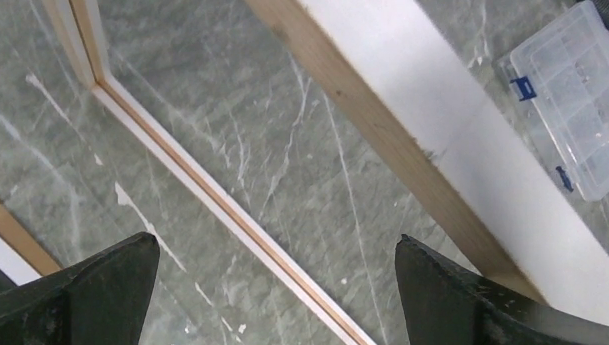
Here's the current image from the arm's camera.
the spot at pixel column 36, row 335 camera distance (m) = 0.076
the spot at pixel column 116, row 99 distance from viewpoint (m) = 0.375
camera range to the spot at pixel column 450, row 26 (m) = 0.501
